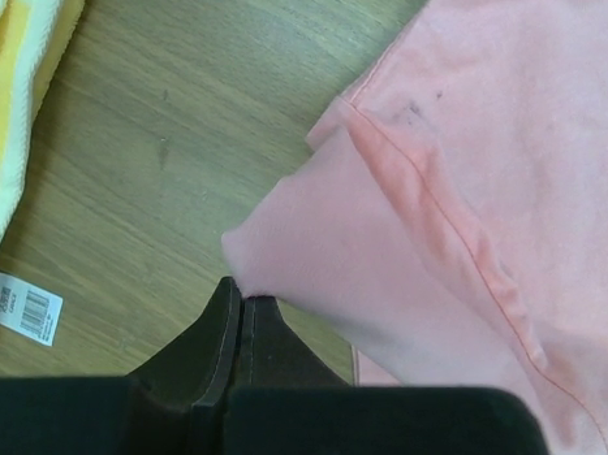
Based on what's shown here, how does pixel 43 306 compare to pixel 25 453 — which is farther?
pixel 43 306

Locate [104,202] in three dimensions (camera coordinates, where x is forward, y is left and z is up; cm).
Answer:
(23.5, 9.4, 1.2)

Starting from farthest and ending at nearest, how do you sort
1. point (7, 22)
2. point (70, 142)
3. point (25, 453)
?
point (70, 142) > point (7, 22) > point (25, 453)

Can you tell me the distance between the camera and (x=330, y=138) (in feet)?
0.685

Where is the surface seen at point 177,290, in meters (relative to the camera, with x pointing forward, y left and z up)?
(0.242, 0.061, -0.030)

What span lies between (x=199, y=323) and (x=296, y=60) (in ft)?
0.454

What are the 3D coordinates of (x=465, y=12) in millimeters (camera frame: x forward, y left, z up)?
(198, -61, 82)

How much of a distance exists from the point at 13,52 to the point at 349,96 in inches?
5.54

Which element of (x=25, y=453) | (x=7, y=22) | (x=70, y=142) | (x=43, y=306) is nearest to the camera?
(x=25, y=453)

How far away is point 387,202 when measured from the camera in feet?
0.676

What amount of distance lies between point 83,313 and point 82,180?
6.9cm

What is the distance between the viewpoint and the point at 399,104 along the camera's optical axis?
0.207 meters

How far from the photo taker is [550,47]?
0.199m

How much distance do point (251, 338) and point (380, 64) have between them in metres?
0.144

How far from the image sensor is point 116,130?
8.89 inches

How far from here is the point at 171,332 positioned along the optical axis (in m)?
0.249

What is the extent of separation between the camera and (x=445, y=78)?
20.5cm

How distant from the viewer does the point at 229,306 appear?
0.117 meters

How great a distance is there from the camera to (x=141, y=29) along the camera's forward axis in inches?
8.40

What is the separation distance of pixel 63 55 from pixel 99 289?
0.366 ft

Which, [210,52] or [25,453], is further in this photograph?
[210,52]

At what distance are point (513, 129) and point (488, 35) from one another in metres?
0.038

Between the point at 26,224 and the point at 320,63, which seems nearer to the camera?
the point at 320,63
